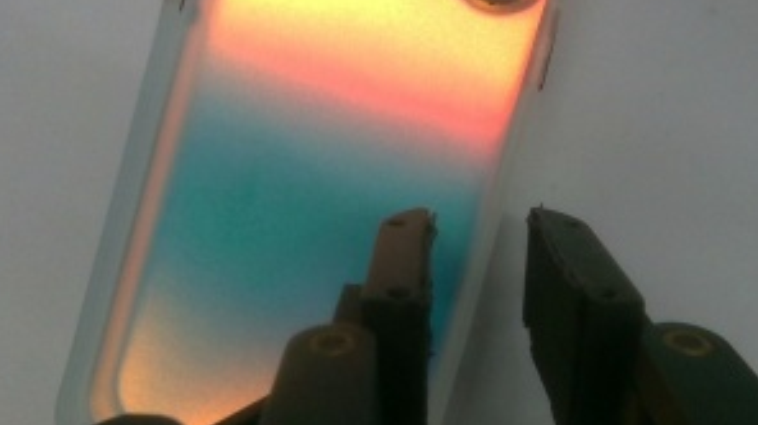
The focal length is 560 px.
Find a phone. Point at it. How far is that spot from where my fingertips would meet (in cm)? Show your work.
Where the fingertips would meet: at (473, 247), depth ≈ 11.2 cm
Phone: at (349, 62), depth ≈ 12.4 cm
Ahead = object depth − fingertip depth = 12.4 − 11.2 = 1.2 cm
Right of the fingertips ≈ -2.7 cm
Down from the fingertips ≈ -4.0 cm
Distance = √(ahead² + right² + down²) = √(1.2² + (-2.7)² + (-4.0)²) = 5.0 cm
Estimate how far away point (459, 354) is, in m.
0.127
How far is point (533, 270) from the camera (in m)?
0.092
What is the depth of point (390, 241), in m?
0.086
